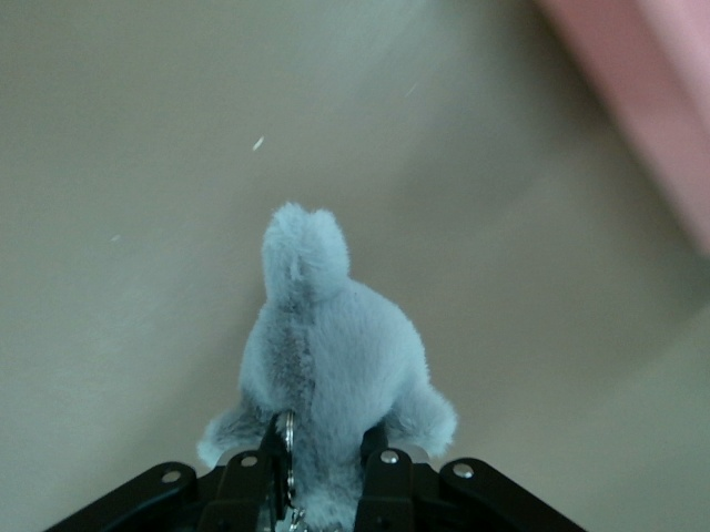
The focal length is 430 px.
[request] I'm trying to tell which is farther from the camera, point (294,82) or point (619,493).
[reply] It would be point (619,493).
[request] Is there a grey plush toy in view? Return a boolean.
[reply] True
